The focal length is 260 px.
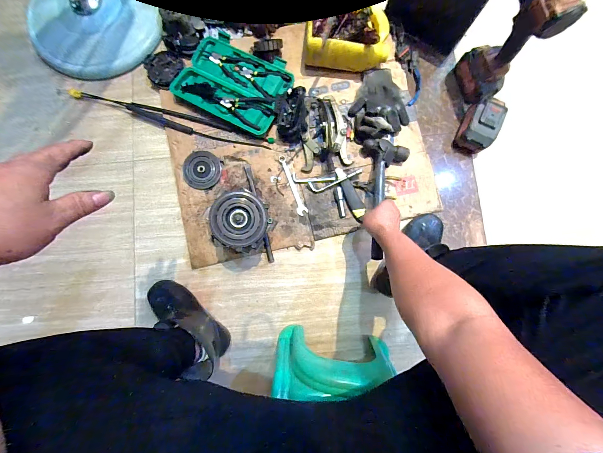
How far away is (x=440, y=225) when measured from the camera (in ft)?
2.202

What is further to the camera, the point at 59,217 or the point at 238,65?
the point at 238,65

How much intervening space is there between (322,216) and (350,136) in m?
0.240

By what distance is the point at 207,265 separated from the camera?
0.695 metres

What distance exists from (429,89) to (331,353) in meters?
0.781

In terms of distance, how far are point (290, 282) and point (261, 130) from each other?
41.9 cm

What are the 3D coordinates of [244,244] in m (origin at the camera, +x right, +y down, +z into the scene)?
(-0.114, 0.035, 0.513)

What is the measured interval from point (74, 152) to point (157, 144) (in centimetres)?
56.0

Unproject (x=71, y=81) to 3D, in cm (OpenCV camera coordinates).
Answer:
(-70.6, -44.5, 79.2)

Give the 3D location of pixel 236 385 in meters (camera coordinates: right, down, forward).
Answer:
(-0.164, 0.399, 0.648)

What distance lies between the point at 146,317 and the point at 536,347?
825 mm

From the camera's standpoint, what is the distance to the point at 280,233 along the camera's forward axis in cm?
69.8

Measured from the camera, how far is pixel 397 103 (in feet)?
2.327

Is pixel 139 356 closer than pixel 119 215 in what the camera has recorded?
Yes

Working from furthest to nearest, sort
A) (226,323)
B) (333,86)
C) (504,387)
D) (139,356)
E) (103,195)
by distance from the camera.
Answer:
(333,86) → (226,323) → (139,356) → (103,195) → (504,387)

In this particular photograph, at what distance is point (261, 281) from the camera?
697mm

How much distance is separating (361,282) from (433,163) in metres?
0.390

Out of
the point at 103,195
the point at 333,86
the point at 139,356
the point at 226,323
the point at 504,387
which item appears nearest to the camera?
the point at 504,387

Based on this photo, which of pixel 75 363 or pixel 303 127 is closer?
pixel 75 363

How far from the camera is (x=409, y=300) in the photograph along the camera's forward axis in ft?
1.194

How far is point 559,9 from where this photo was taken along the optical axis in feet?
1.585

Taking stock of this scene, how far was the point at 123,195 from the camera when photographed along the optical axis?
0.725 metres

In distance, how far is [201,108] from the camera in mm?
739
